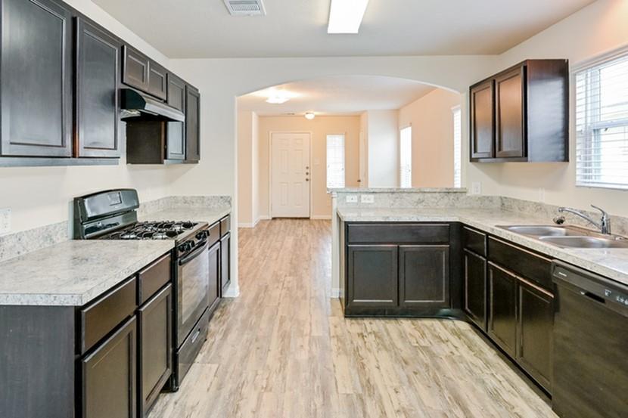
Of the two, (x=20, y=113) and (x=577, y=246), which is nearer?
(x=20, y=113)

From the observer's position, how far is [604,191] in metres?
2.70

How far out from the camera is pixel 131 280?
182 centimetres

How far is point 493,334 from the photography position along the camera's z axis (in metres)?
2.93

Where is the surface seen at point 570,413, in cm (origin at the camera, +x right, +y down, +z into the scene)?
(125, 100, 200)

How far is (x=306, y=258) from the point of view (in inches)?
237

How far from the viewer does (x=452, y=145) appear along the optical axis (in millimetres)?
5777

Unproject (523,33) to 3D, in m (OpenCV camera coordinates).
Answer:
(1.76, -1.47, 3.44)

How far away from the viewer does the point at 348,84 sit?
619 cm

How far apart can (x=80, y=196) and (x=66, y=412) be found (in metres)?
1.61

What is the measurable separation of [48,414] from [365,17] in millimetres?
3008

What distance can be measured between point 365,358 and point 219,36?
9.28 ft

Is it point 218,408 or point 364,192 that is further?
point 364,192

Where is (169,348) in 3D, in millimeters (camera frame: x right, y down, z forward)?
(-831, 803, 2355)

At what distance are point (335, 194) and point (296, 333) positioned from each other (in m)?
1.44

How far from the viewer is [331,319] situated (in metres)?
3.64

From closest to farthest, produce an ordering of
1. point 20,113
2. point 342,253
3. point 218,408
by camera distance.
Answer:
1. point 20,113
2. point 218,408
3. point 342,253

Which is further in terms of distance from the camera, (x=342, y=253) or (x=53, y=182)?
(x=342, y=253)

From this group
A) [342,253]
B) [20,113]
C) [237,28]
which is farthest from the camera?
[342,253]

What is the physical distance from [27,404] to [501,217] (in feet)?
10.8

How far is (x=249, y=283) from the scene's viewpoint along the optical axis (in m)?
4.75

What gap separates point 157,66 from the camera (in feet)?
9.95

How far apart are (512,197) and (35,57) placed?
3.72 metres
